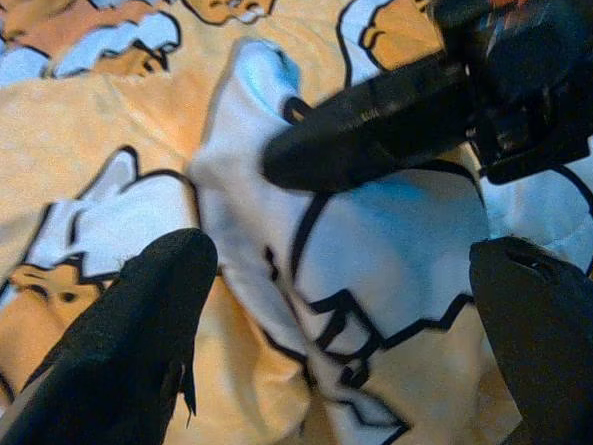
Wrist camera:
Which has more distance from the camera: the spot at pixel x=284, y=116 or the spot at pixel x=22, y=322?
spot at pixel x=22, y=322
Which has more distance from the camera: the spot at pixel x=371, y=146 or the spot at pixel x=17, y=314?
spot at pixel x=17, y=314
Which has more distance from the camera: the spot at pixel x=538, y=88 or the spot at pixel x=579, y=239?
spot at pixel x=579, y=239
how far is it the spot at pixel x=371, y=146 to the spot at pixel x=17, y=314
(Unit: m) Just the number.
0.213
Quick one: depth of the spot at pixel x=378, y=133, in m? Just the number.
0.112
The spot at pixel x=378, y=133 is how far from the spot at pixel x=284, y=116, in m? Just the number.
0.042
